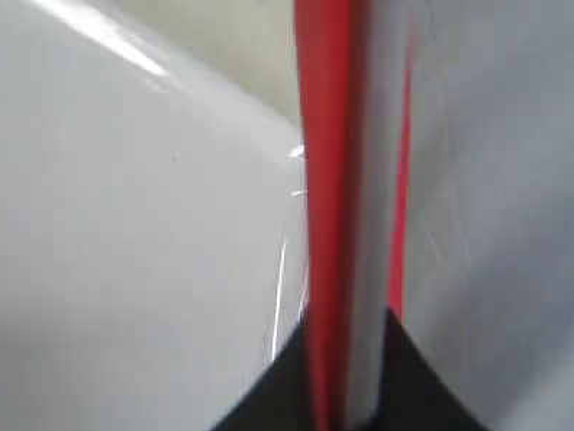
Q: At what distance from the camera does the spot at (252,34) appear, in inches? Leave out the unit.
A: 14.8
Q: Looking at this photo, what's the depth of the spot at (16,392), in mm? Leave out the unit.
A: 255
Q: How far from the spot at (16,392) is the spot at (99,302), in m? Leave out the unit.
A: 0.044
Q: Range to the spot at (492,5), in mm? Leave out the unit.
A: 925
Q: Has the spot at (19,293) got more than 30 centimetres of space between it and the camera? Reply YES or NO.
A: NO.
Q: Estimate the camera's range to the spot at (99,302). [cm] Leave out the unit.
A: 28.4
